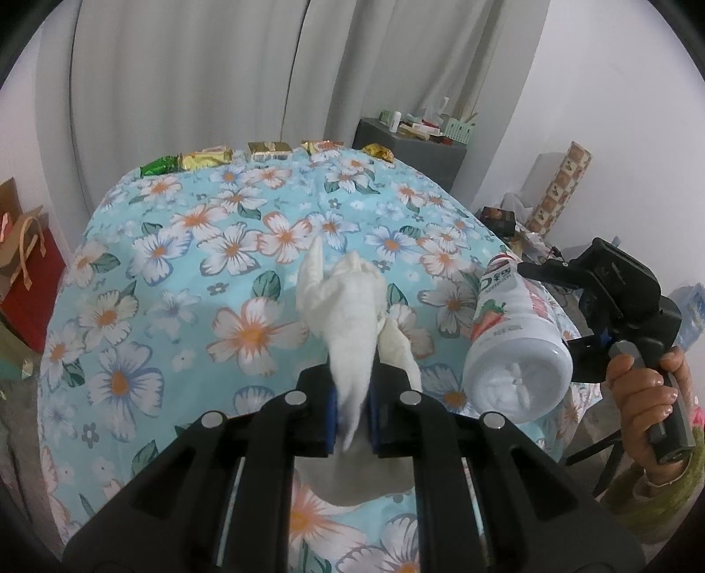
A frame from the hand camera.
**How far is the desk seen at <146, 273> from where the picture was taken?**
about 19.0 centimetres

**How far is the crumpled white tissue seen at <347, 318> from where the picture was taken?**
about 11.4 centimetres

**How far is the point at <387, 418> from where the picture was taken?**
about 7.0 centimetres

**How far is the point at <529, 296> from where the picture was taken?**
about 14.3 centimetres

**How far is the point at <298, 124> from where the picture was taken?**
about 100.7 centimetres

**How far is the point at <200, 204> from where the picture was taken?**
about 27.5 centimetres

